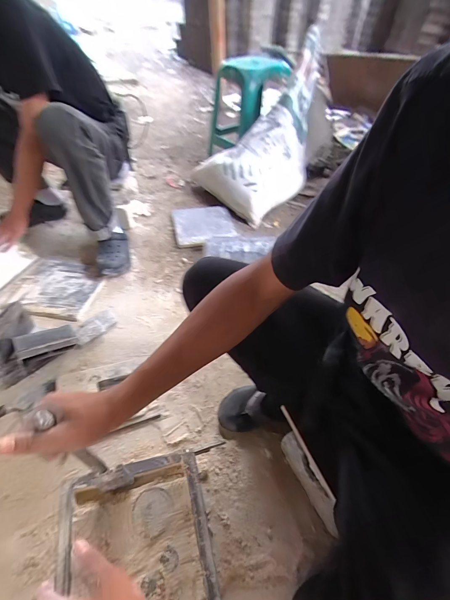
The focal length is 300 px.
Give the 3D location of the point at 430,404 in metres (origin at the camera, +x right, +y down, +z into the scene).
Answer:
(0.164, 0.083, 0.237)

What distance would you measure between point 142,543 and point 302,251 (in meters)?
0.532

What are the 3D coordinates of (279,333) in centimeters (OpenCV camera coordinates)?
(10.5, 6.5, 57.3)

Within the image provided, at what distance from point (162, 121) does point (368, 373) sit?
247.1cm

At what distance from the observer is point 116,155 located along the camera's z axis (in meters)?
1.030

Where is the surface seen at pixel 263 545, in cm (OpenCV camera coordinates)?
(7.6, 48.8, 59.0)

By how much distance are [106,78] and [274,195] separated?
6.227ft

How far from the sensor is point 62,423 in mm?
334

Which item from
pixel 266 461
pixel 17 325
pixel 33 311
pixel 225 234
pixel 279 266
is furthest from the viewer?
pixel 225 234

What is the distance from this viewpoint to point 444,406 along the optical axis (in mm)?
228

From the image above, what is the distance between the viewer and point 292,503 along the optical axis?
63.5 cm

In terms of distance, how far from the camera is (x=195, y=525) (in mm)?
510

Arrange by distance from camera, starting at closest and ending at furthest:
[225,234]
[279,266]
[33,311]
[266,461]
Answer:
[279,266] → [266,461] → [33,311] → [225,234]

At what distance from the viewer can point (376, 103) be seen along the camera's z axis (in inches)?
47.54

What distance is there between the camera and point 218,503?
631mm

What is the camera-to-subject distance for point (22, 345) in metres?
0.777

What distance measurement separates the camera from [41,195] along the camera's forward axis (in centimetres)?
117.9

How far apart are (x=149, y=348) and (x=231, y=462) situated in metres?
0.380

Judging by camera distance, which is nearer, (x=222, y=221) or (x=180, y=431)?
(x=180, y=431)

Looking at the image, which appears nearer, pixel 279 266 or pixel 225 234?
pixel 279 266

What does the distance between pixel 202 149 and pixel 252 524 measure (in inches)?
74.54

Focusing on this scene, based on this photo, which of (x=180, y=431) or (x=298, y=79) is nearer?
(x=180, y=431)

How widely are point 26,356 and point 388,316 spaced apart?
0.822 m
